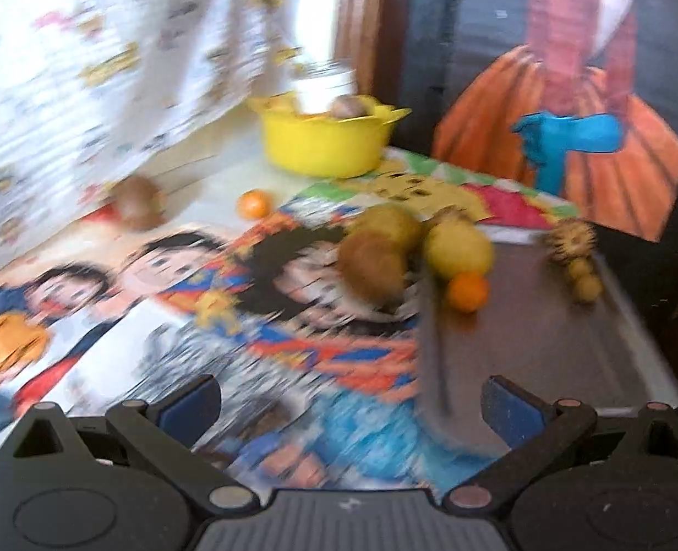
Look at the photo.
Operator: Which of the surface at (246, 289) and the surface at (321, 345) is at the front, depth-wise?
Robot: the surface at (321, 345)
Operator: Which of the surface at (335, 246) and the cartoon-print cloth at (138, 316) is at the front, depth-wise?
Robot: the cartoon-print cloth at (138, 316)
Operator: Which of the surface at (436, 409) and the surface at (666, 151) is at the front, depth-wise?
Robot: the surface at (436, 409)
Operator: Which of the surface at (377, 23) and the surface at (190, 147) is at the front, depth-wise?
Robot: the surface at (190, 147)
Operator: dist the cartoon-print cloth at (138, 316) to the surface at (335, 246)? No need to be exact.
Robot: 20 cm
